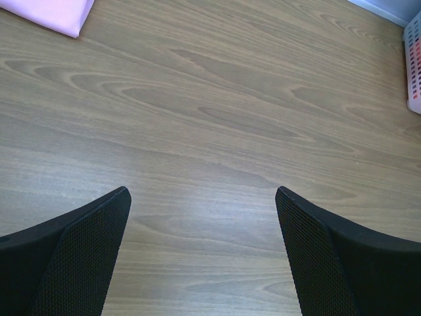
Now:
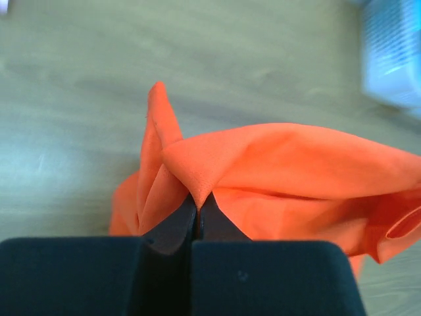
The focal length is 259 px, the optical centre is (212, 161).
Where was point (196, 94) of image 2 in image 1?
[228, 104]
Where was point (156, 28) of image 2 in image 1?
[194, 47]
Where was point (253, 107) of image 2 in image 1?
[284, 118]
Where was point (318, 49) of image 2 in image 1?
[355, 65]
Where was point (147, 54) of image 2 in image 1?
[184, 68]
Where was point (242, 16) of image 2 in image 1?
[274, 37]
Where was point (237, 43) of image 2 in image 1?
[269, 59]
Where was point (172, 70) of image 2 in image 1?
[207, 82]
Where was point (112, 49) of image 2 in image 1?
[155, 64]
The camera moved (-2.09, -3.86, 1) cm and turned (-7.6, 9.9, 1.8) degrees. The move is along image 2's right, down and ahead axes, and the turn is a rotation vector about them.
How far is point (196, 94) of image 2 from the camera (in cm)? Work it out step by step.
Match in image 1: (228, 104)
Lens distortion: small
With the camera's turn undone = (228, 104) rotated by (7.6, -9.9, -1.8) degrees = (180, 66)
Parallax in y = 66 - 94 = -28 px
Pixels from centre = 66 - 161 = -95 px
Depth = (focal length × move down - pixels from centre × move ahead) / parallax = (259 × (-3.86) - (-95) × 1) / (-28) = (-999.74 - (-95)) / (-28) = -904.74 / (-28) = 32.3 cm
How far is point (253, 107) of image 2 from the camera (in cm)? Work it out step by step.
Match in image 1: (284, 118)
Lens distortion: small
With the camera's turn undone = (284, 118) rotated by (7.6, -9.9, -1.8) degrees = (237, 82)
Parallax in y = 82 - 107 = -25 px
Pixels from centre = 82 - 161 = -79 px
Depth = (focal length × move down - pixels from centre × move ahead) / parallax = (259 × (-3.86) - (-79) × 1) / (-25) = (-999.74 - (-79)) / (-25) = -920.74 / (-25) = 36.8 cm
